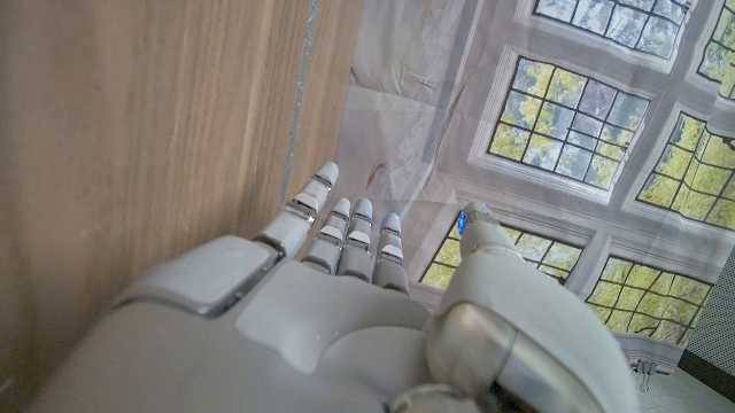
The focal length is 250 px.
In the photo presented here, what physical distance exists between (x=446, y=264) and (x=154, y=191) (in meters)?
0.509

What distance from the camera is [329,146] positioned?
432 millimetres

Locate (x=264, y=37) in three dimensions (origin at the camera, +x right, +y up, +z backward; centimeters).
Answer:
(-6.9, 10.6, -16.4)

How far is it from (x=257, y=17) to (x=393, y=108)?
0.363 meters

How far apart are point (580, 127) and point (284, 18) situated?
21.56 inches

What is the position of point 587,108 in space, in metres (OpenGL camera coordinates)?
(0.402, 0.185, -0.477)

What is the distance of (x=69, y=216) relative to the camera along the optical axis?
0.077 meters

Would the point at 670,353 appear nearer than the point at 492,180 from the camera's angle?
No

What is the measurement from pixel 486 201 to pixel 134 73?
526 millimetres

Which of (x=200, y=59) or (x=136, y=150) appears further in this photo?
(x=200, y=59)

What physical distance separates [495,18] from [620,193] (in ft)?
1.332

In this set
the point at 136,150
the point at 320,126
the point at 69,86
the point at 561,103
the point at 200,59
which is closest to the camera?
the point at 69,86

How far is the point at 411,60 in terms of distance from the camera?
1.553ft

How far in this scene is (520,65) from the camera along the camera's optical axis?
462 millimetres

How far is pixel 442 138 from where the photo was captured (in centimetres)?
49.0

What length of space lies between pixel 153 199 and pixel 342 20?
1.129 feet

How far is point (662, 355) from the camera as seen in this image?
63.3cm

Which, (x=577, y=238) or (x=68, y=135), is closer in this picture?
(x=68, y=135)

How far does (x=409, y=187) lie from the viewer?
50.6 centimetres

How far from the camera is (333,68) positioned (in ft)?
1.153

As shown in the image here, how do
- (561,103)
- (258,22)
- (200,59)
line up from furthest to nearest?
1. (561,103)
2. (258,22)
3. (200,59)

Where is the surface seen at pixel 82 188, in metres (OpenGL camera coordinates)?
(-0.090, 0.008, -0.079)

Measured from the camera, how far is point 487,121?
481 millimetres
